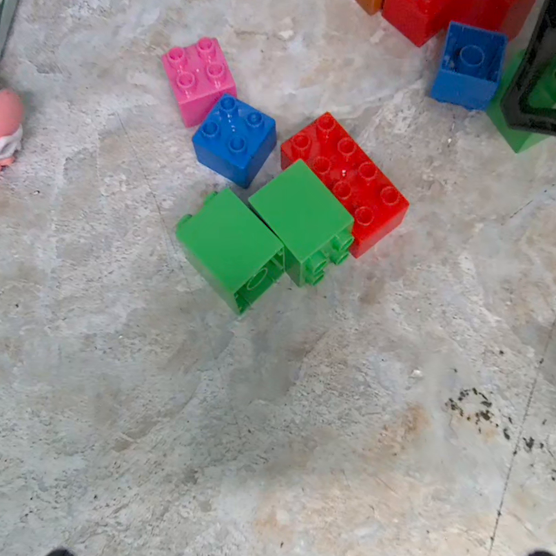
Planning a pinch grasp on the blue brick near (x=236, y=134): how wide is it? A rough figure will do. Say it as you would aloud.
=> four centimetres
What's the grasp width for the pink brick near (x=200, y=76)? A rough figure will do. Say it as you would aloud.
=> three centimetres
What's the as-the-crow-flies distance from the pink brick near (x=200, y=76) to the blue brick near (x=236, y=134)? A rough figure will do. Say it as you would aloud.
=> four centimetres
